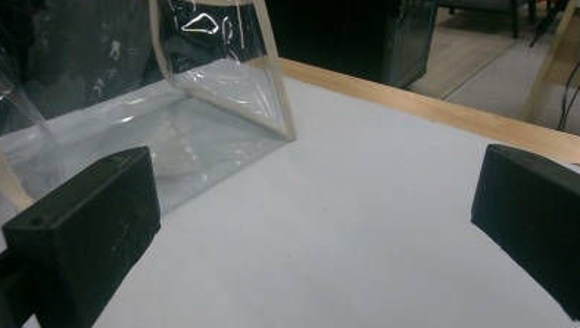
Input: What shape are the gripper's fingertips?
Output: They are blocky, roughly like rectangular slabs.
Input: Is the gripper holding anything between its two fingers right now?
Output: No, there is nothing held between the two fingers.
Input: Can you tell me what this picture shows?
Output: Two dark gripper fingers reach over a pale surface with a wooden edge, with a clear plastic bag-like item with beige trim on the left and a floor in the background.
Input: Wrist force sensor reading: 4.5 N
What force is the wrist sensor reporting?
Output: The wrist sensor is reporting 4.5 N.
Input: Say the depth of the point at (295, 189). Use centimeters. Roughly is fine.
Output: 30 centimetres
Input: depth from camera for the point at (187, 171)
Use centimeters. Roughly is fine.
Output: 33 centimetres
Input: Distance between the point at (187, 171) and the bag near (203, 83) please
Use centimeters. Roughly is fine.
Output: 15 centimetres
